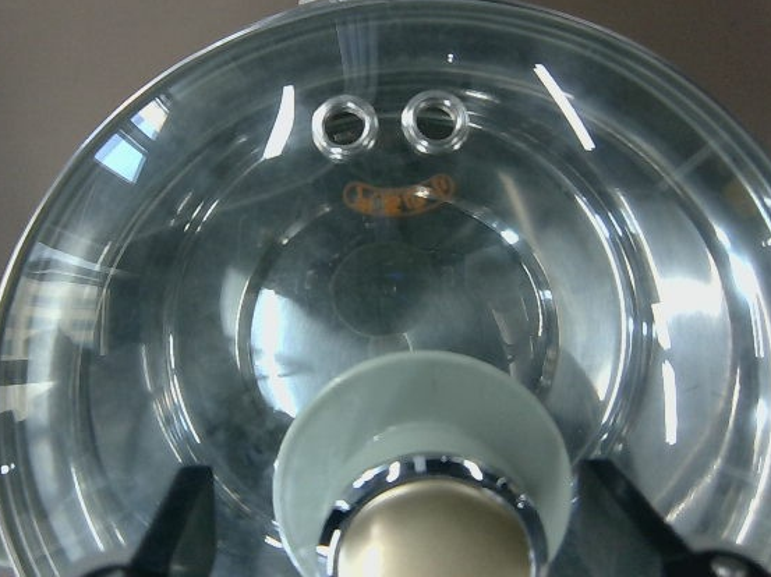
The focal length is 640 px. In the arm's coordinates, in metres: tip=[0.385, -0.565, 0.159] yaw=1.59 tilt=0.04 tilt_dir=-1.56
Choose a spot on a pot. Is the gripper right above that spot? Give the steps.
Pot: pixel (421, 193)
Spot straight below the gripper: (392, 480)
Offset right in the picture ≈ 0.015 m
Offset up in the picture ≈ 0.069 m
Picture right, in the arm's axes = (cos(yaw), sin(yaw)) = (cos(1.59), sin(1.59)) = (-0.019, 1.000)
Picture up, in the arm's axes = (-sin(yaw), cos(yaw)) = (-1.000, -0.019)
Move = offset right × picture right + offset up × picture up = 0.015 × (-0.019, 1.000) + 0.069 × (-1.000, -0.019) = (-0.069, 0.014) m
Target = tip + move = (0.385, -0.565) + (-0.069, 0.014) = (0.316, -0.551) m
Distance to move = √((-0.069)² + 0.014²) = 0.070 m
Lined up (within 0.02 m)? 0.070 ≥ 0.02, so no
